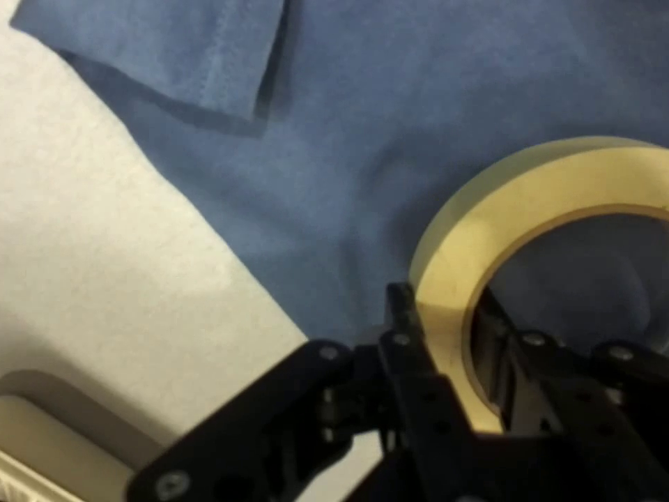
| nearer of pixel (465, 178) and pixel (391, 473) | Pixel (391, 473) |
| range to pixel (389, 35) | 16.2cm |
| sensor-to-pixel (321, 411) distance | 11.6cm |
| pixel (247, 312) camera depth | 21.4cm |
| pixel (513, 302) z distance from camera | 19.2cm |
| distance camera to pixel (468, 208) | 14.9cm |
